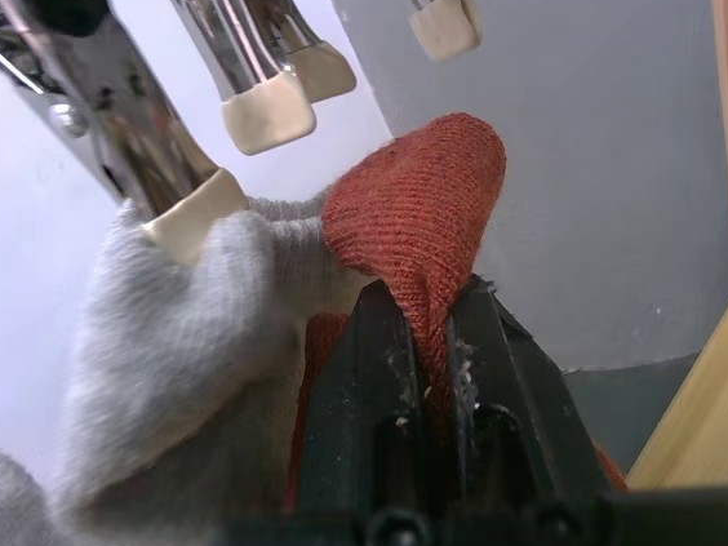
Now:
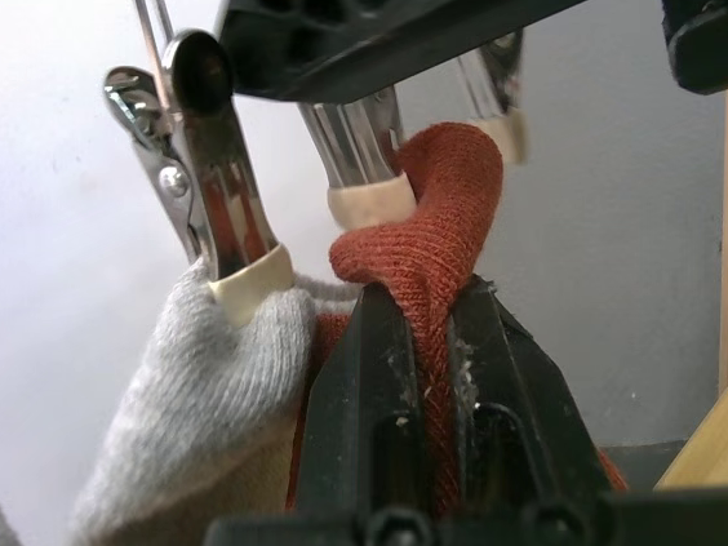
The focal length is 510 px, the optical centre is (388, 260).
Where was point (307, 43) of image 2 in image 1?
out of view
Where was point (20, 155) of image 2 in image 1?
[6, 172]
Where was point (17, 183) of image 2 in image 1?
[10, 201]
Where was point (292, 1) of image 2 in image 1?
out of view
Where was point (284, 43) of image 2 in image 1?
out of view
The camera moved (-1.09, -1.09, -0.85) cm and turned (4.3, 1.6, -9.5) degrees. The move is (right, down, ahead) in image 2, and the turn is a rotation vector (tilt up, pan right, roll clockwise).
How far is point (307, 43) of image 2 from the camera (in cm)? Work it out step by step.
In image 1: out of view, so can't triangulate
Depth ≈ 7.1 cm
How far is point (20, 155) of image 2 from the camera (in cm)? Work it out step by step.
In image 1: (6, 172)
Lens distortion: too large to triangulate
Depth ≈ 66.2 cm
